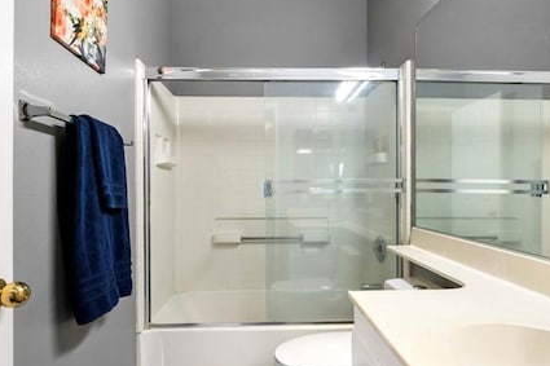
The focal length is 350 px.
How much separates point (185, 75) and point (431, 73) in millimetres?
1240

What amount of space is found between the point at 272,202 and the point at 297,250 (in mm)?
303

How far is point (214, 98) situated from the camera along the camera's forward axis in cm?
268

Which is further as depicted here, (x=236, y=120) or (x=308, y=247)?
(x=236, y=120)

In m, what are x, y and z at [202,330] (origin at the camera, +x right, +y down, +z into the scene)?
(-0.38, 0.77, 1.82)

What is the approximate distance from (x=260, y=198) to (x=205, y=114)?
2.53 ft

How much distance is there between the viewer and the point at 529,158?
985 mm

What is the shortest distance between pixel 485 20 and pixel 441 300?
3.20ft

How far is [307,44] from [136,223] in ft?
5.86

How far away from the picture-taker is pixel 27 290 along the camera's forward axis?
0.64m

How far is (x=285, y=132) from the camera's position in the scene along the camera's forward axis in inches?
78.0

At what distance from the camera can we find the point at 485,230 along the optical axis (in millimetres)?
1231

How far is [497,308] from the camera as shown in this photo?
0.84m

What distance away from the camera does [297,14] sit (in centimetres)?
265

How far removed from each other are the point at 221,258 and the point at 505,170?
202 centimetres

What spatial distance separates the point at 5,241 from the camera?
693 millimetres

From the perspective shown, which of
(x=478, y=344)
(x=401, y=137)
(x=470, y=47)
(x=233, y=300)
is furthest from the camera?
(x=233, y=300)

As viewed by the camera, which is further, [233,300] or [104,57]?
[233,300]

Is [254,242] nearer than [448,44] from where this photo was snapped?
No

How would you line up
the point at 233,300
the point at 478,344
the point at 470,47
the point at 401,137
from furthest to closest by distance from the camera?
the point at 233,300 → the point at 401,137 → the point at 470,47 → the point at 478,344

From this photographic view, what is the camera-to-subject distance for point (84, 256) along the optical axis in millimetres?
1117

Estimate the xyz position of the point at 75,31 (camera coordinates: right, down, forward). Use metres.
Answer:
(-0.68, -0.51, 1.20)

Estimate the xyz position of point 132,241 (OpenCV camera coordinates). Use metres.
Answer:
(-0.73, 0.30, 1.81)
